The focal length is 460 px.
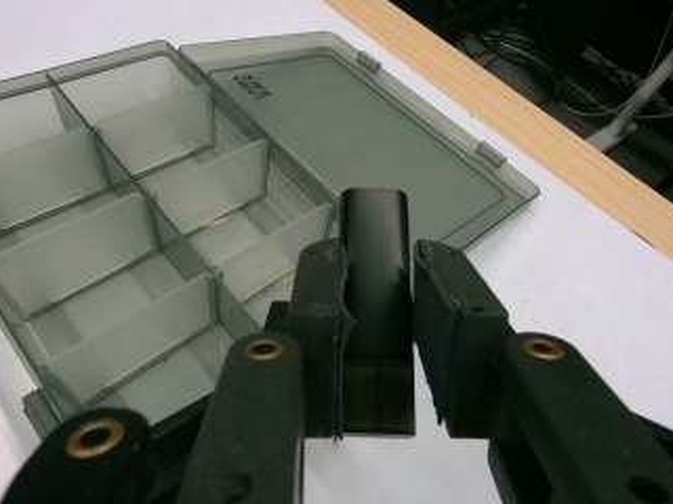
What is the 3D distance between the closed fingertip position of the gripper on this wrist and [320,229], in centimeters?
10.3

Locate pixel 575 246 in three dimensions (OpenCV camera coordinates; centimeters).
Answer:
(14.3, -0.3, 27.1)

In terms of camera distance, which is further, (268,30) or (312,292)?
(268,30)

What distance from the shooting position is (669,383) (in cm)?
23.0

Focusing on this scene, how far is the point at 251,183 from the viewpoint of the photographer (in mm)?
235

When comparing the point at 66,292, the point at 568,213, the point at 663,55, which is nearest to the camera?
the point at 66,292

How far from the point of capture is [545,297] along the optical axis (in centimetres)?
24.8

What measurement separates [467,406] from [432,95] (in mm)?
303

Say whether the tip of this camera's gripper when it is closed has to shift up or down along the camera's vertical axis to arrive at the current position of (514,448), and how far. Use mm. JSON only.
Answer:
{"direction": "down", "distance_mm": 23}

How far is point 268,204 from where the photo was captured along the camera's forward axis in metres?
0.249

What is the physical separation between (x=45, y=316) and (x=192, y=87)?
0.128m

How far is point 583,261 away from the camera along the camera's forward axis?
0.266m

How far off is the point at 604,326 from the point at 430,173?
0.428 feet

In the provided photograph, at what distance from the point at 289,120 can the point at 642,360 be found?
239mm

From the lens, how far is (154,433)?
6.4cm

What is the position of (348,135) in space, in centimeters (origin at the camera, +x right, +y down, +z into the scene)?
(0.8, -7.4, 29.1)

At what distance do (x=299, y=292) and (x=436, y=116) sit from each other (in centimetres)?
26.9

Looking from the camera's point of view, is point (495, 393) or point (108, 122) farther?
point (108, 122)

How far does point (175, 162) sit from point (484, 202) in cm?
18.2

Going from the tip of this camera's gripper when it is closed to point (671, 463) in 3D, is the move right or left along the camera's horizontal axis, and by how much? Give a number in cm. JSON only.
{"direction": "right", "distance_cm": 2.6}

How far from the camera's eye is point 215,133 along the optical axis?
26.2cm

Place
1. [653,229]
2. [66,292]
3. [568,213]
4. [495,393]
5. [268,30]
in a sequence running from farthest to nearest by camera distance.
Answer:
[268,30], [653,229], [568,213], [66,292], [495,393]

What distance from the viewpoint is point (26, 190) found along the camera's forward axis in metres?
0.205

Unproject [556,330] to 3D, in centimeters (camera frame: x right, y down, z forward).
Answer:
(11.4, 4.1, 23.6)

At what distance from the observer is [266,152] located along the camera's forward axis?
8.85 inches

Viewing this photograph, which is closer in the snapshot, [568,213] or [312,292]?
[312,292]

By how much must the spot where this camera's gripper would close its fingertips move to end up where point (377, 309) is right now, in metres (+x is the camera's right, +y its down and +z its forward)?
(-0.002, 0.005, -0.026)
